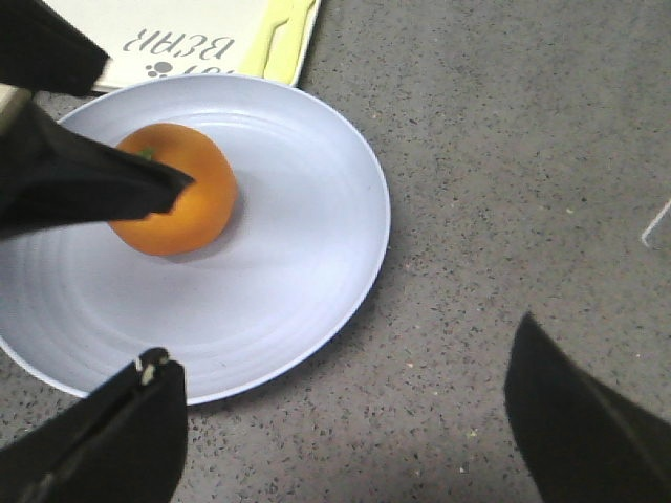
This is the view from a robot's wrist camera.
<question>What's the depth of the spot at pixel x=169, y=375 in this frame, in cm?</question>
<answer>11 cm, roughly.</answer>
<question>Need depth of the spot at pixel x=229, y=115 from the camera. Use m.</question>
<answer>That's 0.36 m.</answer>
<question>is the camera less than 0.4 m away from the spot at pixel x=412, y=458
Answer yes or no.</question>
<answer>Yes</answer>
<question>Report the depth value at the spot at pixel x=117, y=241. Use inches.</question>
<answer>Close to 13 in.</answer>
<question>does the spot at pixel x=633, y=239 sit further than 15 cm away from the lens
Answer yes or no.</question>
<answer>Yes</answer>
